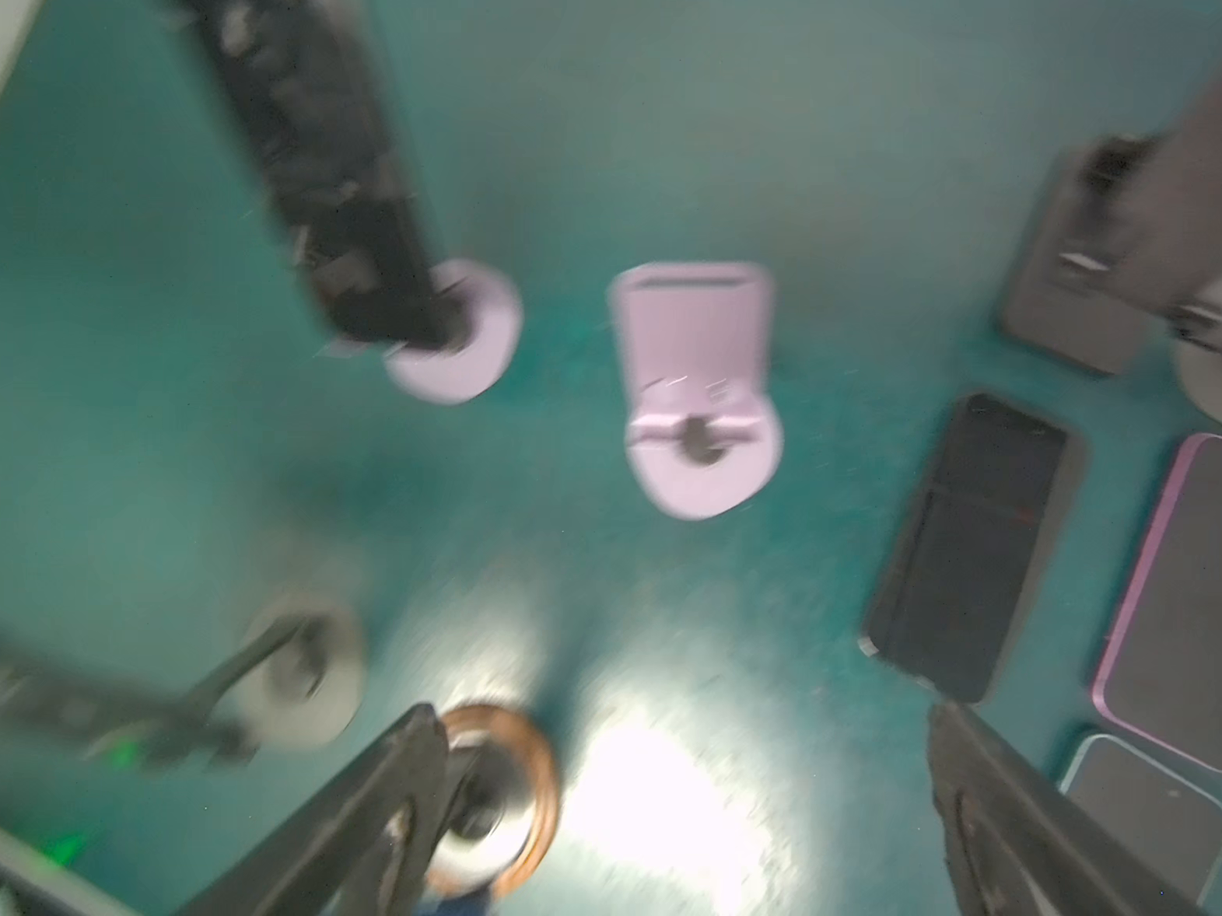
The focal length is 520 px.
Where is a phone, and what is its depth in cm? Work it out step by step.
Position in the image: (958, 583)
Edge pixels: (916, 677), (1031, 414)
Size in the image = √((1031 − 916)² + (677 − 414)²) = 287 px
Real size ≈ 15.0 cm
Distance = focal length × real size / size in the image = 520 × 15.0 / 287 = 27.2 cm
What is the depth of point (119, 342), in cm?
36.7
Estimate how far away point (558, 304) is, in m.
0.334
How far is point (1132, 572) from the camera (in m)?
0.278
